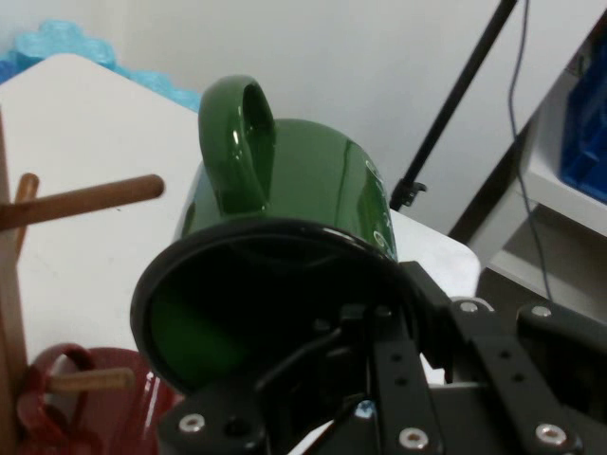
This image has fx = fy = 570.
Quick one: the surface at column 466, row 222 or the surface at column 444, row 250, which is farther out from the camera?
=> The more distant is the surface at column 466, row 222.
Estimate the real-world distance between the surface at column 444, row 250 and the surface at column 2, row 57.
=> About 639 millimetres.
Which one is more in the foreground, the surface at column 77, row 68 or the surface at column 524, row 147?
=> Pretty sure it's the surface at column 77, row 68.
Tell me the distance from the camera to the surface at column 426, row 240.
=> It's 677 millimetres away.
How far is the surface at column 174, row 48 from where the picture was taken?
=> Estimated at 1067 millimetres.
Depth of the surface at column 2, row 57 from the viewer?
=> It's about 785 millimetres away.
